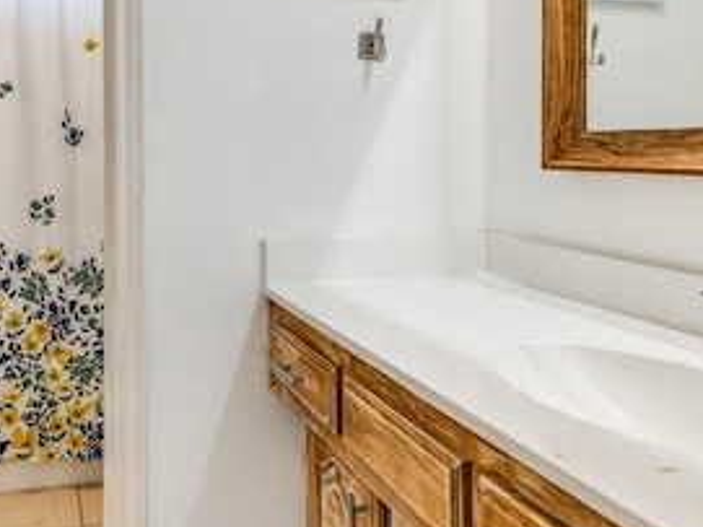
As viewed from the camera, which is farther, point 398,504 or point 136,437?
point 136,437

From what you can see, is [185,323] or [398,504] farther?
[185,323]

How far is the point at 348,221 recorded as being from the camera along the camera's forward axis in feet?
5.30

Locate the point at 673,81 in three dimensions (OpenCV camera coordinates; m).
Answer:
(0.54, -0.31, 1.27)

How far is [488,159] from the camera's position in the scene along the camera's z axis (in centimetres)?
173

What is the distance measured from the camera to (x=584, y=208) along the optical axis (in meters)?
1.47

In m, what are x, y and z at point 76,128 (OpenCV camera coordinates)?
(-0.91, -0.44, 2.26)

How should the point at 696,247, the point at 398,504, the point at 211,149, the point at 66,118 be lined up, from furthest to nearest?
the point at 66,118 → the point at 211,149 → the point at 696,247 → the point at 398,504

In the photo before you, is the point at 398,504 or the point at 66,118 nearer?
the point at 398,504

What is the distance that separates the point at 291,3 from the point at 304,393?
80cm

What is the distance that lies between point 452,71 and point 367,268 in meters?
0.49

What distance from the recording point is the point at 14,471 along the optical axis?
2.34 metres

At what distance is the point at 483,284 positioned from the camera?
160 centimetres

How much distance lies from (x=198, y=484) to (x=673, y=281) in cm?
100

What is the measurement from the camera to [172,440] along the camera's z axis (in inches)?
61.2

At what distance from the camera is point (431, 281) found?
5.27ft

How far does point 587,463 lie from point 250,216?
966mm

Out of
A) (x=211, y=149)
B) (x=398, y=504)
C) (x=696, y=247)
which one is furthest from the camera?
(x=211, y=149)

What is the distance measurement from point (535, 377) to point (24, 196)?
1766mm

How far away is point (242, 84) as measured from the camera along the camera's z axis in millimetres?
1480

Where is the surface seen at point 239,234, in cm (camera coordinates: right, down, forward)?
(-24, -7, 153)

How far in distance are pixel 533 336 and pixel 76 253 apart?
163 cm

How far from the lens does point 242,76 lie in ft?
4.85
